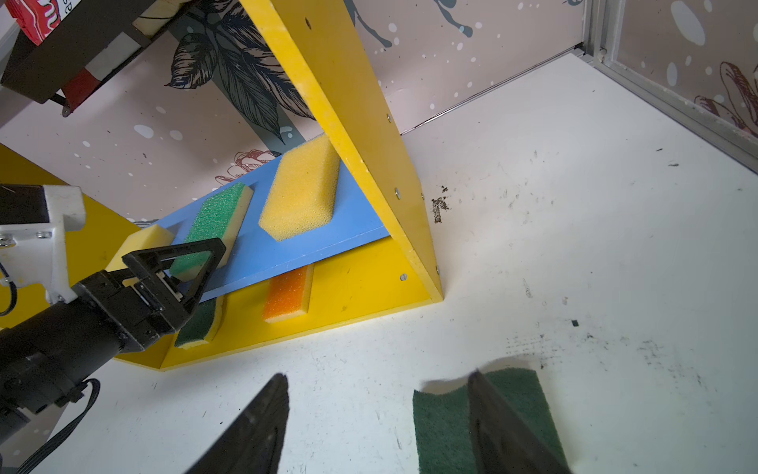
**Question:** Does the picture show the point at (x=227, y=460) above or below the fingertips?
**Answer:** below

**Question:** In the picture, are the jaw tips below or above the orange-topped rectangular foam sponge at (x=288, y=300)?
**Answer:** below

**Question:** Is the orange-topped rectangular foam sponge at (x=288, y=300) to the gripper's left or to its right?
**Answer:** left

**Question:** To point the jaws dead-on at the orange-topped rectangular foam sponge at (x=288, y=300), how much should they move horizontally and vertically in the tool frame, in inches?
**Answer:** left by 4.9, down by 6.5

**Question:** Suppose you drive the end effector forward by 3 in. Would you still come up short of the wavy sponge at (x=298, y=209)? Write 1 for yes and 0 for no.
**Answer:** 1

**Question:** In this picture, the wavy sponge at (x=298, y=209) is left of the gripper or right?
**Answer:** left

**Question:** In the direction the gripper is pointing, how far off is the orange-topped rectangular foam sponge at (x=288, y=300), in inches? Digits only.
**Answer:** 9.4

